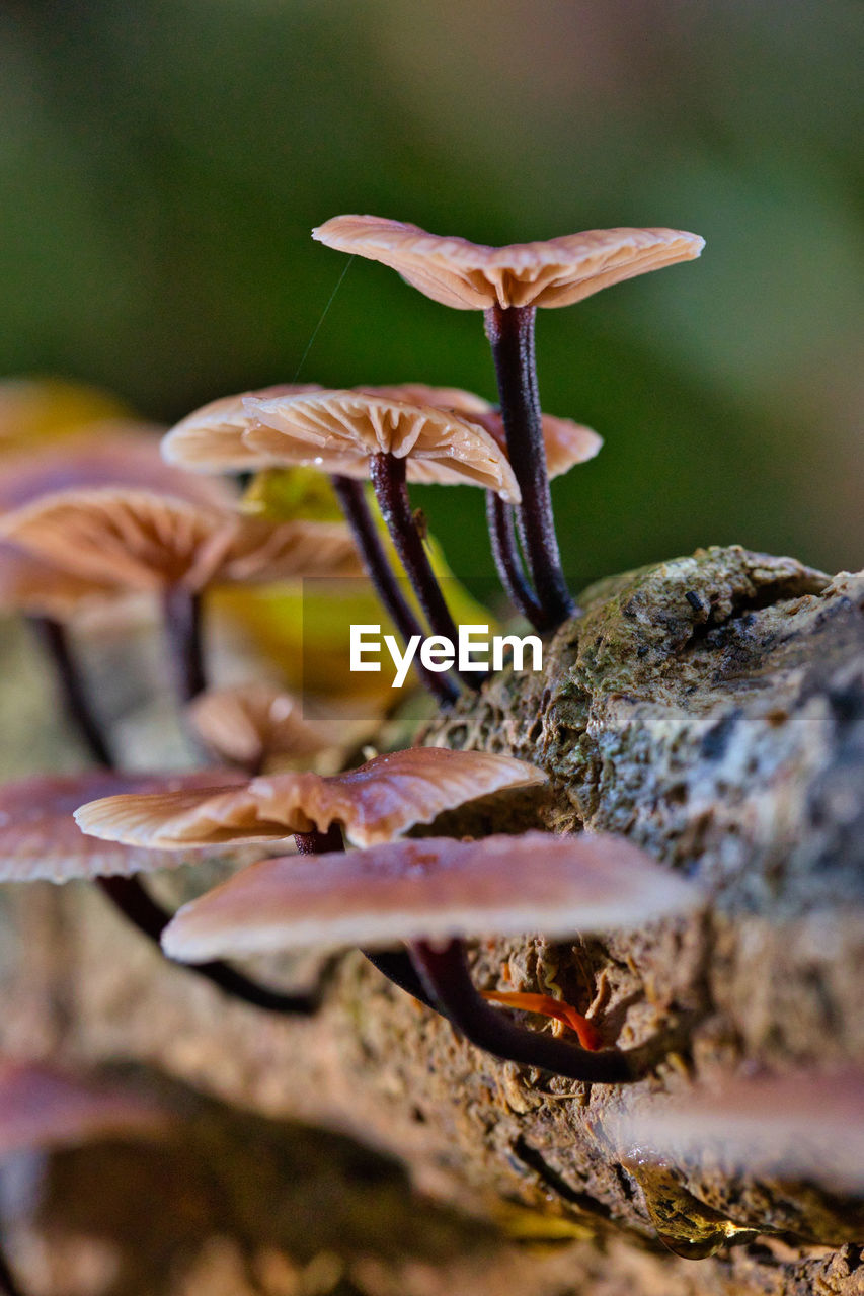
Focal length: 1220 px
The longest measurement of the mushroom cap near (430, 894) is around 27 mm.
